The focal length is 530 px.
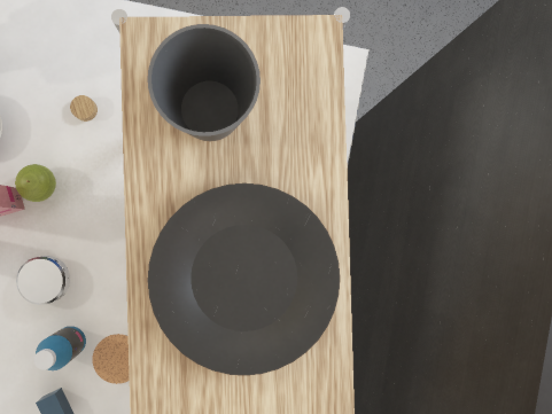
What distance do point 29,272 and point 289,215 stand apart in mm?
603

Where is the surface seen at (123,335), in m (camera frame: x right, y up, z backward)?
(-0.277, -0.233, -0.945)

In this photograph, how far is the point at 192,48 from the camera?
1.463 ft

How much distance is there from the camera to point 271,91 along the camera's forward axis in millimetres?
526

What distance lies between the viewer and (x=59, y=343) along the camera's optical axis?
33.02 inches

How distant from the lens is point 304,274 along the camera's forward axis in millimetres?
515

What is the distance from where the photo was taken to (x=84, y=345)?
935mm

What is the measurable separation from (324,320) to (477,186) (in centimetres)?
33.5

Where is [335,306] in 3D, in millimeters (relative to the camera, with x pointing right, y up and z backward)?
(57, -96, -507)

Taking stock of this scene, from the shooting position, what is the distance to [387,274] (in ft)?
3.38

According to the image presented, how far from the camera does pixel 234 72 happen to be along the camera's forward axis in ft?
1.56

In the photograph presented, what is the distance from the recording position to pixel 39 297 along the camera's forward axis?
2.971 feet

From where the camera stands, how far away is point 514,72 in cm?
67.9

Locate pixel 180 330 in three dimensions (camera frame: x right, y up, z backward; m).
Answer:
(-0.091, -0.118, -0.497)
